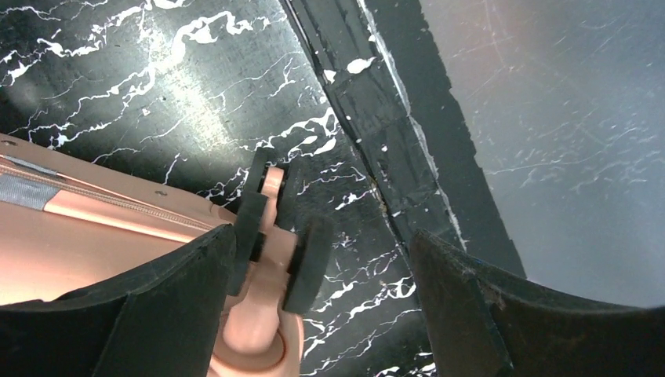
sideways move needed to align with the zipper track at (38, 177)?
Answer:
Left 173 millimetres
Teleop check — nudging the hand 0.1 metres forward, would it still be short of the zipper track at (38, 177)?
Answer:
No
